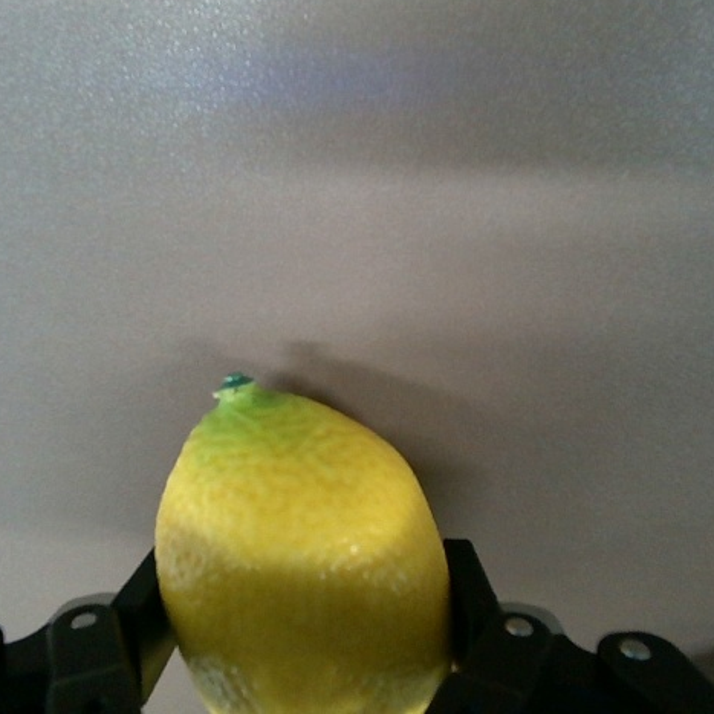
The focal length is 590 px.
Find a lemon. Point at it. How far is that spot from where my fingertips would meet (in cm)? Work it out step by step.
Where the fingertips would meet: pixel (317, 577), depth ≈ 16.4 cm
Lemon: pixel (305, 572), depth ≈ 11.3 cm
Forward = object depth − fingertip depth = 11.3 − 16.4 = -5.1 cm
Right of the fingertips ≈ 0.1 cm
Down from the fingertips ≈ -2.0 cm
Distance = √(forward² + right² + down²) = √((-5.1)² + 0.1² + (-2.0)²) = 5.5 cm
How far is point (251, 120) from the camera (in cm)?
12.5
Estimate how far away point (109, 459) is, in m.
0.17
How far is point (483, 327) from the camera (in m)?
0.14
